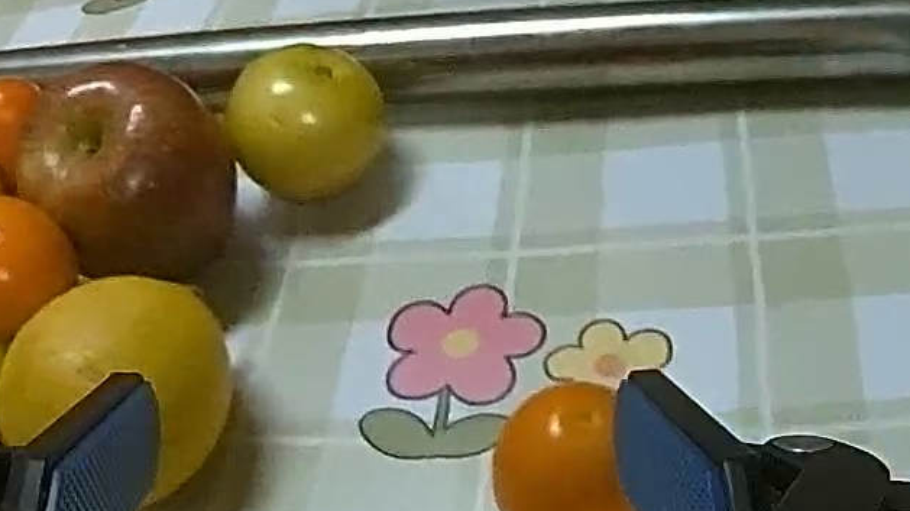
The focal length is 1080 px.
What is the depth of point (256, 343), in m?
0.295
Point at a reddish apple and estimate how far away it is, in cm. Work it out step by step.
Position in the image: (125, 154)
Edges: (17, 163), (235, 178)
Size in the image = sqrt((235 - 17)**2 + (178 - 163)**2) = 219 px
Actual size ~ 6.3 cm
Depth = focal length * actual size / size in the image = 1080 * 6.3 / 219 = 31.1 cm
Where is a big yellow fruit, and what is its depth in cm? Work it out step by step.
Position in the image: (116, 324)
Edges: (17, 333), (226, 418)
Size in the image = sqrt((226 - 17)**2 + (418 - 333)**2) = 226 px
Actual size ~ 5.4 cm
Depth = focal length * actual size / size in the image = 1080 * 5.4 / 226 = 25.8 cm
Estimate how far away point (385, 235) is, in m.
0.315
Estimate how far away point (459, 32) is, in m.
0.335
